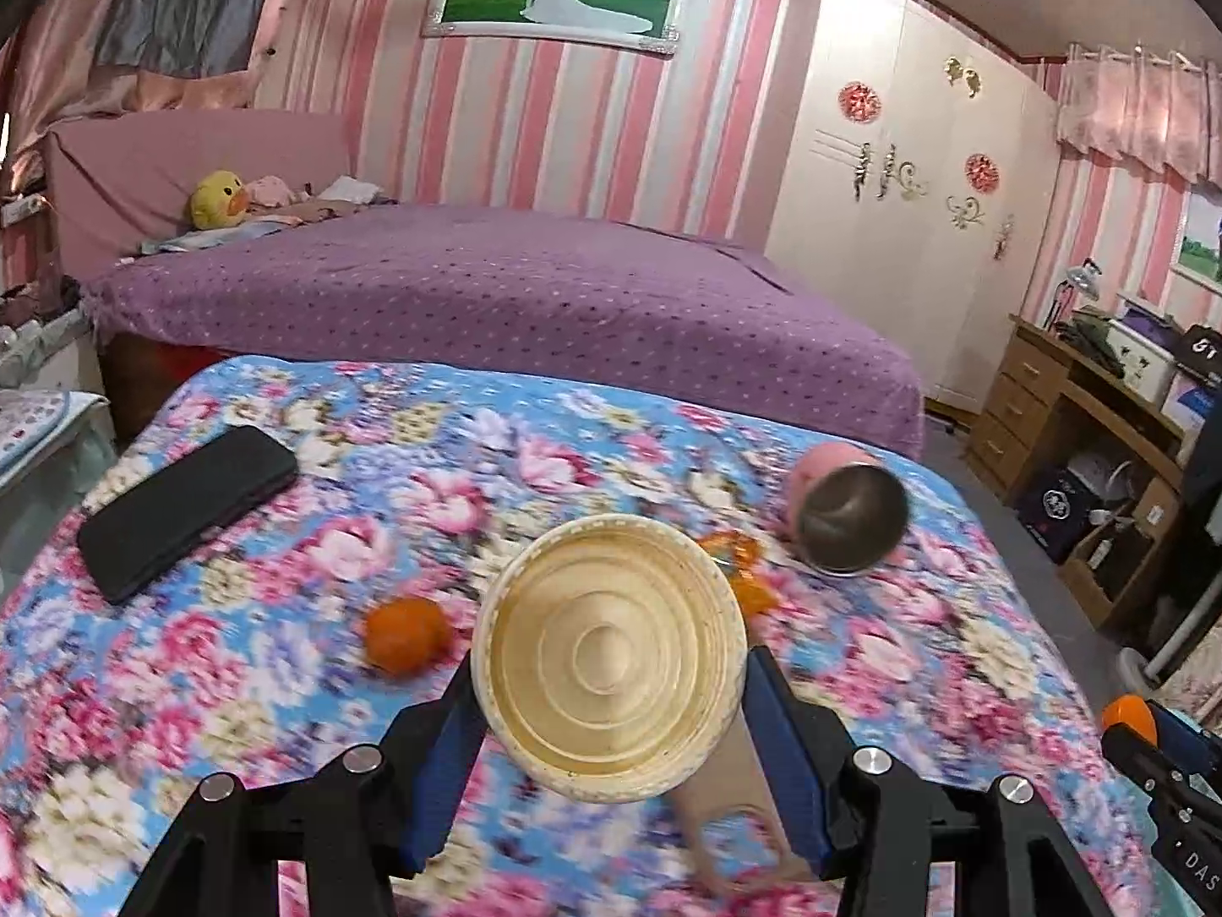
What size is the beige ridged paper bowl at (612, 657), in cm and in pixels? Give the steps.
Actual span ≈ 5.7 cm
Edge pixels: (530, 544), (693, 773)
Span in the image = √((693 - 530)² + (773 - 544)²) = 281 px
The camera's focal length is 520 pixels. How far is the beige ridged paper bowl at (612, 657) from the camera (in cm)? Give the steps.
Depth = focal length × actual span / span in the image = 520 × 5.7 / 281 = 10.5 cm
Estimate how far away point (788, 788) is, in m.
0.078
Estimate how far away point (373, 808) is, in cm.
6.4
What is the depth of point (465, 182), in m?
2.254
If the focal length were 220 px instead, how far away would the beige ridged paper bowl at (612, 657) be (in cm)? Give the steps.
Depth = focal length × actual span / span in the image = 220 × 5.7 / 281 = 4.5 cm
